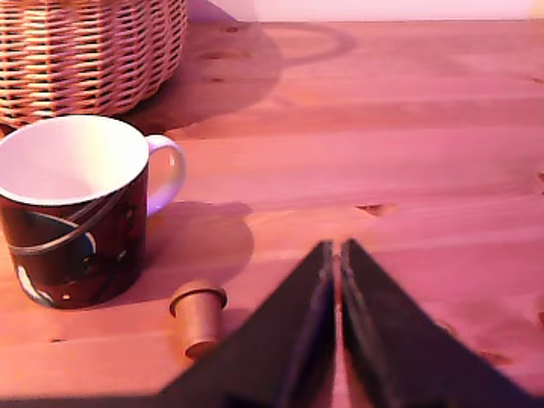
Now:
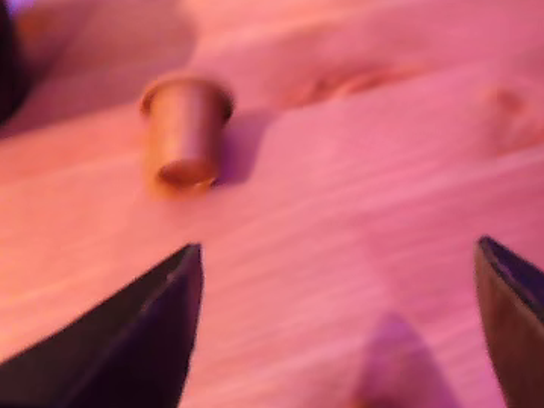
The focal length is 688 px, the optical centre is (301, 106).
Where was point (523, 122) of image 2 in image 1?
hidden
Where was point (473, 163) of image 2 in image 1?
hidden
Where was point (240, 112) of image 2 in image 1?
hidden
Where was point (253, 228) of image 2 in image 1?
hidden
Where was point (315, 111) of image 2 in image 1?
hidden
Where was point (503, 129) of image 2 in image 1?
hidden
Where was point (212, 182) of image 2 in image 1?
hidden
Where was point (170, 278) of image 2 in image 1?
on the gripper
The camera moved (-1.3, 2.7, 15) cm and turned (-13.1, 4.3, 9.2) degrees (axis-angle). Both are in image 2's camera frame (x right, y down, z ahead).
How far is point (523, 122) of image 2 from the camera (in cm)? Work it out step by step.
In image 1: hidden, so can't triangulate
Depth ≈ 23.7 cm
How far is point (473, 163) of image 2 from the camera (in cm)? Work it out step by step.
In image 1: hidden, so can't triangulate
Depth ≈ 22.4 cm
